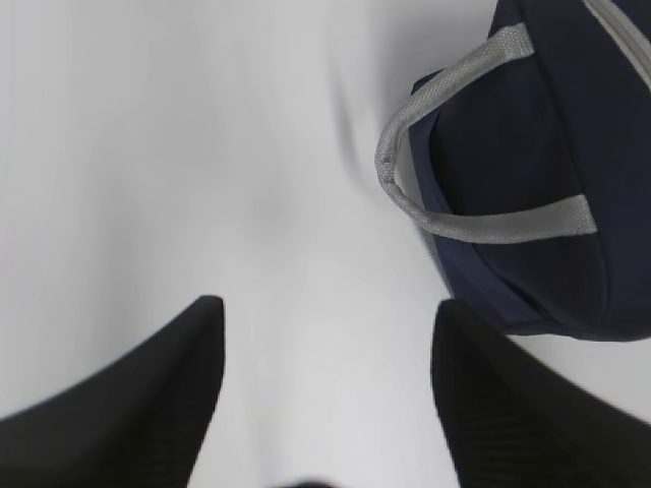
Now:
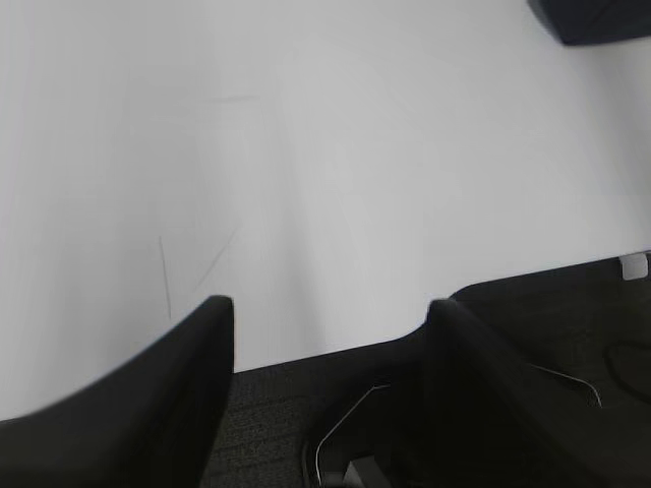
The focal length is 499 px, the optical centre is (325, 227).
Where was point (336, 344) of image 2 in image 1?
out of view
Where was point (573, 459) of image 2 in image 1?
on the gripper
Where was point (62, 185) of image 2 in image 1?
out of view
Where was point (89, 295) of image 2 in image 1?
out of view
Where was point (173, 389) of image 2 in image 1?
on the gripper
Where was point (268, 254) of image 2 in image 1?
out of view
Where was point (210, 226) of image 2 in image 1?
out of view
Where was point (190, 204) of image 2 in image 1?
out of view
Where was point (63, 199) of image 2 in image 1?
out of view
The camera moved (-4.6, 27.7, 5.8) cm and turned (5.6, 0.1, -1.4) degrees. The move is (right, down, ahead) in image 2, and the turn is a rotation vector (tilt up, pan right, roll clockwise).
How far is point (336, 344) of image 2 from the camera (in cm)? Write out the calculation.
Match in image 1: out of view, so can't triangulate
Depth by eye ≈ 30.8 cm
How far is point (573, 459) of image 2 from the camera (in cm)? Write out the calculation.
Match in image 1: it moves with the camera, so can't triangulate
Depth by eye ≈ 5.9 cm
